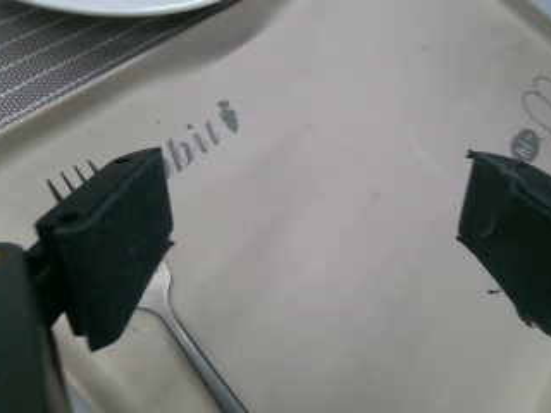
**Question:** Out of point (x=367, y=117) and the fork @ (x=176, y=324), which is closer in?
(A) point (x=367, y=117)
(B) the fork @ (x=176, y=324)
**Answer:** B

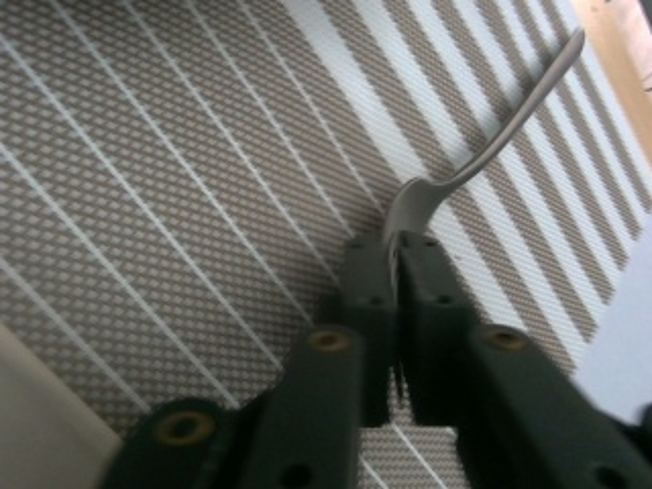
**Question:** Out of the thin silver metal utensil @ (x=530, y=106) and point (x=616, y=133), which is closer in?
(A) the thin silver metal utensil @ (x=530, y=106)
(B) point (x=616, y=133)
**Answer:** A

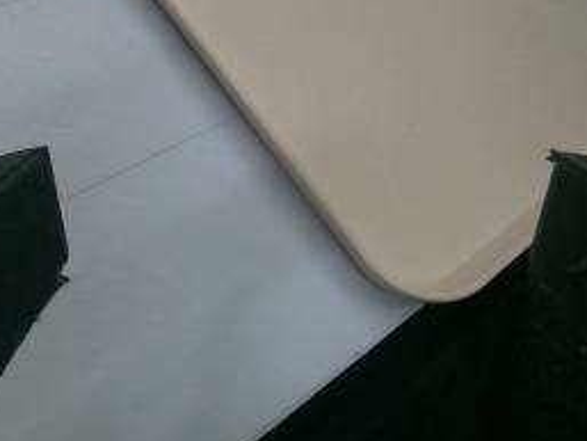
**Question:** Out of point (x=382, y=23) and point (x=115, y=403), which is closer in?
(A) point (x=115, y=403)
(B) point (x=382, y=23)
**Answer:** A

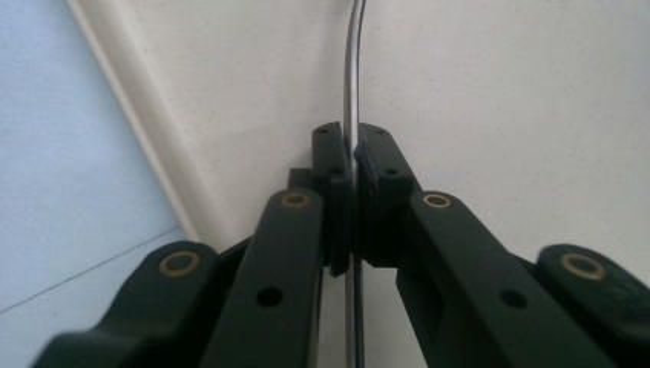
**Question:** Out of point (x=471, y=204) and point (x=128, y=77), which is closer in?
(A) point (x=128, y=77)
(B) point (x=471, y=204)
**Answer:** A

